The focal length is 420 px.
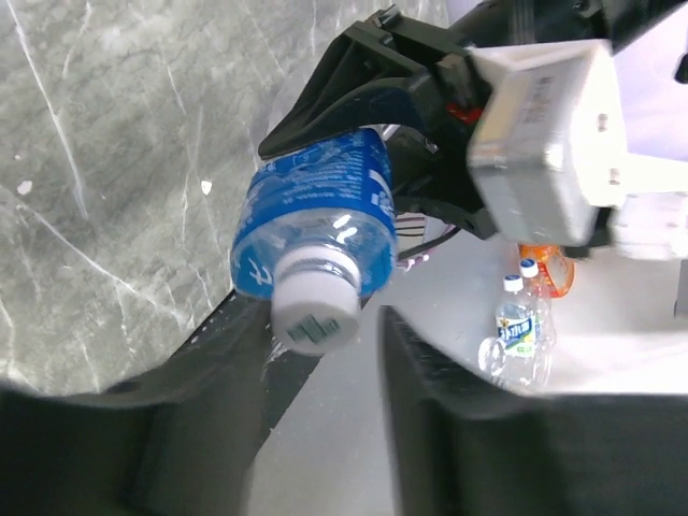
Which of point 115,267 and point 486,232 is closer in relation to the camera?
point 486,232

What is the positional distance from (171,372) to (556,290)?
33.93 inches

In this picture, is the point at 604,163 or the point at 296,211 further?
the point at 296,211

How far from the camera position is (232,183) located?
0.313 metres

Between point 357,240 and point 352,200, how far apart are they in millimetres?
15

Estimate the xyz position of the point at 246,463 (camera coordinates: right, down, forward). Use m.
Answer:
(-0.027, 0.058, 0.118)

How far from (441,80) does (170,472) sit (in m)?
0.157

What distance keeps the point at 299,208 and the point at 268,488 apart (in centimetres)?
30.0

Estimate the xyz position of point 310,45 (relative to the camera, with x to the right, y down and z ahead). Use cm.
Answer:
(-2.8, -18.5, 36.1)

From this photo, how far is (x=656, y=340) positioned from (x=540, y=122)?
0.977m

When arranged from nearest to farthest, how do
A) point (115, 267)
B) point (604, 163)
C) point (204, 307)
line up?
point (604, 163)
point (115, 267)
point (204, 307)

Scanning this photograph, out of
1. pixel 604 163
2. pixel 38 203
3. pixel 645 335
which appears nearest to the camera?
pixel 604 163

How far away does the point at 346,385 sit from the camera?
428mm

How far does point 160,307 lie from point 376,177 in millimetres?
184

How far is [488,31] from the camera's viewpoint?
176 mm

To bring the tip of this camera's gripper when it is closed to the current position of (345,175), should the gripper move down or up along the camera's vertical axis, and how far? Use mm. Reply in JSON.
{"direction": "up", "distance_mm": 50}

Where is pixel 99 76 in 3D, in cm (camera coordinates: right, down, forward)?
(-14.0, -10.6, 24.0)

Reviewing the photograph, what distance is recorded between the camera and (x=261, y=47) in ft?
1.060

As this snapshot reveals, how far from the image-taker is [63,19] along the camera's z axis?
0.225 meters

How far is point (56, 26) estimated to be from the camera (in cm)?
22.3

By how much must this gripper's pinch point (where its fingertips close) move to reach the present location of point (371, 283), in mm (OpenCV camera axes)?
(17, -9, 17)

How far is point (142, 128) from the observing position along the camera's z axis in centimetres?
26.0

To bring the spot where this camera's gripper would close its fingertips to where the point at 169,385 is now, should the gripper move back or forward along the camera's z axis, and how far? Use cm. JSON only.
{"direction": "back", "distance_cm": 7.2}

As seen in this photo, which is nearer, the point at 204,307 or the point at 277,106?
the point at 204,307

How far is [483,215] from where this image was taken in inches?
7.44

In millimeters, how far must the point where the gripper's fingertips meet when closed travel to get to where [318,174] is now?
54

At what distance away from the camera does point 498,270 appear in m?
0.712
